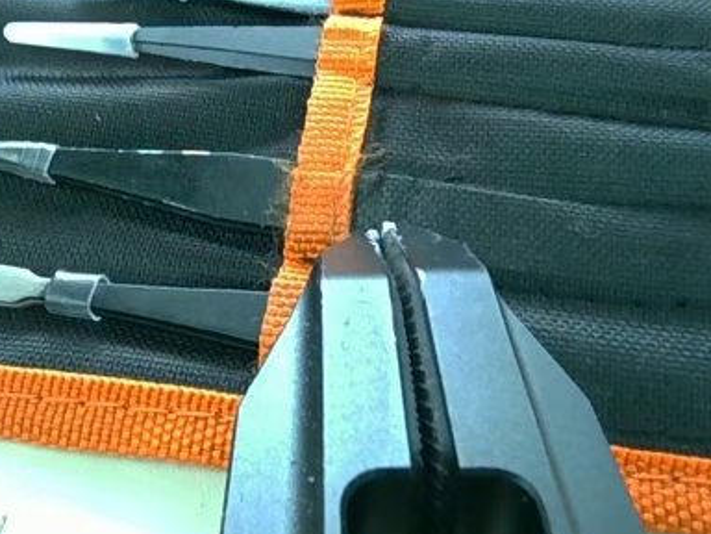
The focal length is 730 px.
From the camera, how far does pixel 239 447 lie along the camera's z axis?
0.063 m

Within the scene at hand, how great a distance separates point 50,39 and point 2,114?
2.1 cm

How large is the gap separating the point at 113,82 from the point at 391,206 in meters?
0.057

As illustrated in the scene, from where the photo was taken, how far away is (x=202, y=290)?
10.7 cm

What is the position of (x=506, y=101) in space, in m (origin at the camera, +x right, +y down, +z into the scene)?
(0.026, -0.029, 0.124)

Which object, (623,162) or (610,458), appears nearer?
(610,458)

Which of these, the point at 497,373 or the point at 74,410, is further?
the point at 74,410

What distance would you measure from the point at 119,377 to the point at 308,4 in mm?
77

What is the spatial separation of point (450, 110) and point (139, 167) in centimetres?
5.3

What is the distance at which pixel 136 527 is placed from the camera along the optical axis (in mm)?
97

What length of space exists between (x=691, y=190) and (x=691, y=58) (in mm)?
23

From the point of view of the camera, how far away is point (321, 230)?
0.361ft

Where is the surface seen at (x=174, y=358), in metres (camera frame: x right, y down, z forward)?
(-0.026, 0.013, 0.103)

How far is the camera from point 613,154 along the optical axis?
0.379 feet

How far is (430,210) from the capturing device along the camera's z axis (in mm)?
112

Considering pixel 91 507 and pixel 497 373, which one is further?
pixel 91 507

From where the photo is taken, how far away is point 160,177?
114 mm

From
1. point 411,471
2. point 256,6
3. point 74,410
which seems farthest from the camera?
point 256,6

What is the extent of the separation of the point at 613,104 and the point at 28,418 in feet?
0.334

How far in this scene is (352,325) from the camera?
0.233ft

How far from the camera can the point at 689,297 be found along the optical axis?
0.107 meters

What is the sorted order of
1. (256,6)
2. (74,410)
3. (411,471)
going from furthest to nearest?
(256,6) → (74,410) → (411,471)

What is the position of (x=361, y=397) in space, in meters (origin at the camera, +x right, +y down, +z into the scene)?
(0.000, 0.011, 0.063)
